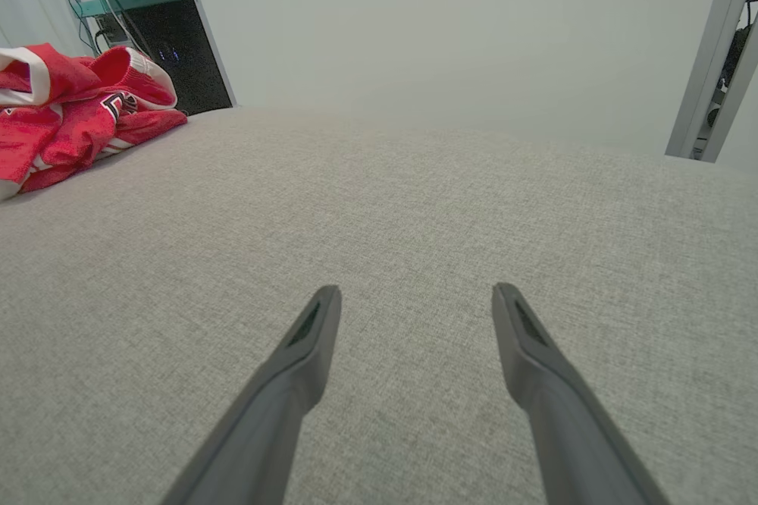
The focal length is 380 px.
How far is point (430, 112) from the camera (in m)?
0.690
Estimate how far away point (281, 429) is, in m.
0.067
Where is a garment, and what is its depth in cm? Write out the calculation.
Position in the image: (48, 106)
Opposite edges: (50, 45), (58, 181)
Size in the image = √((58 - 50)² + (181 - 45)²) = 136 px
Real size ≈ 12.1 cm
Distance from the camera = focal length · real size / size in the image = 380 · 12.1 / 136 = 33.8 cm
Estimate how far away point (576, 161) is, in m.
0.286
